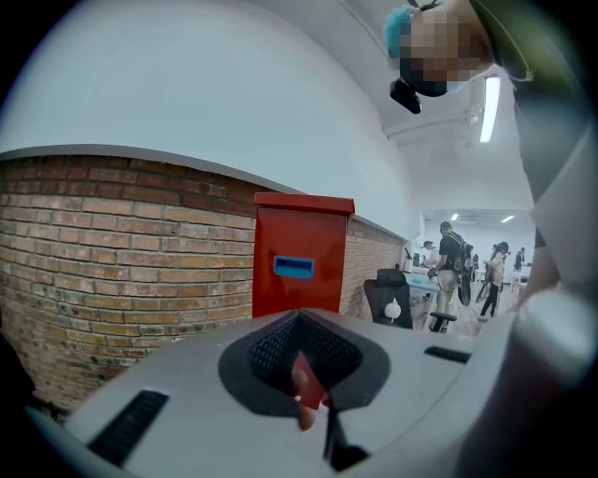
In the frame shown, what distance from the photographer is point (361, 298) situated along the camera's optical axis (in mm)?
1453

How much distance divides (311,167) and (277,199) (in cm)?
49.8

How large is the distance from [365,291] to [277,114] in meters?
1.483

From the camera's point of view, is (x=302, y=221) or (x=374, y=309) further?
(x=374, y=309)

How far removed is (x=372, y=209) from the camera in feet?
3.674

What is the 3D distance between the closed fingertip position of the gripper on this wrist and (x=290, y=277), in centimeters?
15.1

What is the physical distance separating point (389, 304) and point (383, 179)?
1239 millimetres

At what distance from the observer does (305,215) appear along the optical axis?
0.837 ft

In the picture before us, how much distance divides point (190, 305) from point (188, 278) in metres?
0.117

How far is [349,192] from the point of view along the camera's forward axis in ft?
2.891

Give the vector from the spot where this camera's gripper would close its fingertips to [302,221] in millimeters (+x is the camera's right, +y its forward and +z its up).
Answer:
(0, 147, 86)

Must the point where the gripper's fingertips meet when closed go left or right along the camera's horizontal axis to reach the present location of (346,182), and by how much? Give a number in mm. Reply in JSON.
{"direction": "right", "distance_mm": 305}

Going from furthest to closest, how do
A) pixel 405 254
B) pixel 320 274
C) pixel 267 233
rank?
pixel 405 254 → pixel 267 233 → pixel 320 274

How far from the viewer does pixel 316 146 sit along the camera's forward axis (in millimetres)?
667

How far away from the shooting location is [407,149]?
1899mm

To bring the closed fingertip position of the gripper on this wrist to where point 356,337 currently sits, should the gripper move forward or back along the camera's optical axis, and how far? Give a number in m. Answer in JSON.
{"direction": "back", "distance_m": 0.046}

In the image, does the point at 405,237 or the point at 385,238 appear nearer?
the point at 385,238

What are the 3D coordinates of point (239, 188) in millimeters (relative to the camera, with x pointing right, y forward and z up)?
(-255, 576, 228)

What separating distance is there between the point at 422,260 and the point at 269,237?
4536mm

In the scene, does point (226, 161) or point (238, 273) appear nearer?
point (226, 161)

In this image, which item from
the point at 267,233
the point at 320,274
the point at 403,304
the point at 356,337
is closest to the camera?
the point at 356,337

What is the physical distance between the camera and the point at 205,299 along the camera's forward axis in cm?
50.2

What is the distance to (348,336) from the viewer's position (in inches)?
2.60

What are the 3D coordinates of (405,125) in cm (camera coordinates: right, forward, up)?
(135.9, 123.0, 145.1)

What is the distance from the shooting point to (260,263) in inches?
11.04

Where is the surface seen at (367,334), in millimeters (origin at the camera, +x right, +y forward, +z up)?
(39, 65, -53)

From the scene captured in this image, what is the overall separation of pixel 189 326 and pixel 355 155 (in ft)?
4.663
